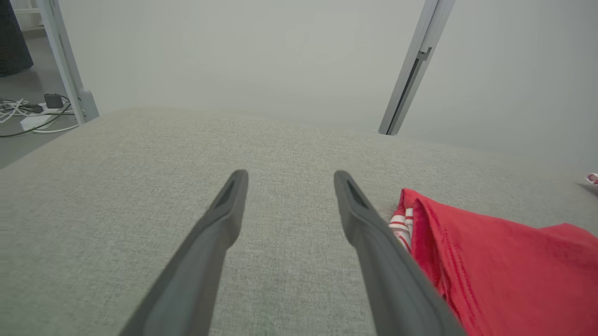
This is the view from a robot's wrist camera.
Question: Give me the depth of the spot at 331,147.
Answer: It's roughly 13.7 inches from the lens.

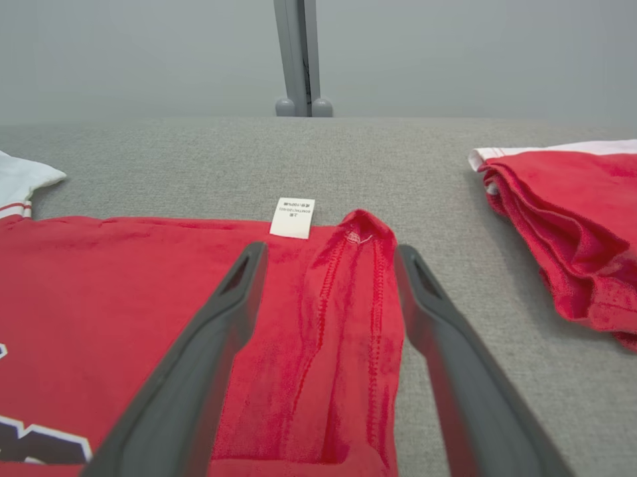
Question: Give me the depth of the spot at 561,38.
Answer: It's roughly 18.4 inches from the lens.

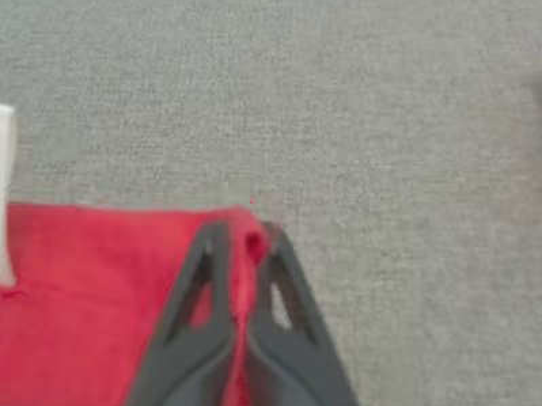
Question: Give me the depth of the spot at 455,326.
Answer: It's roughly 6.9 inches from the lens.

